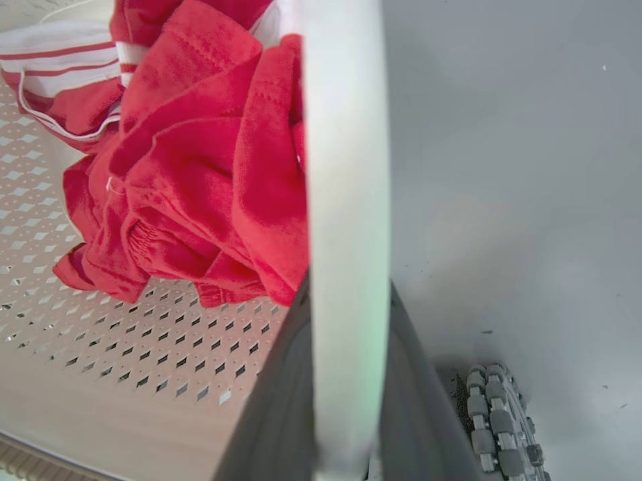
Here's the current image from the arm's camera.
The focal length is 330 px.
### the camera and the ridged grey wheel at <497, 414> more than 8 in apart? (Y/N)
Y.

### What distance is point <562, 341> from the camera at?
16.7 in or so.

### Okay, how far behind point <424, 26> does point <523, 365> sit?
About 5.7 in.

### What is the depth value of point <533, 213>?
Somewhere near 14.6 in.

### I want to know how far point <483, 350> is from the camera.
About 18.3 in.

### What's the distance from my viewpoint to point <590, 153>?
The depth is 12.6 in.

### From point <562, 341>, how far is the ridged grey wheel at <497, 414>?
approx 6.2 in

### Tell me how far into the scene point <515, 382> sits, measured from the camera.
I'd estimate 18.7 in.

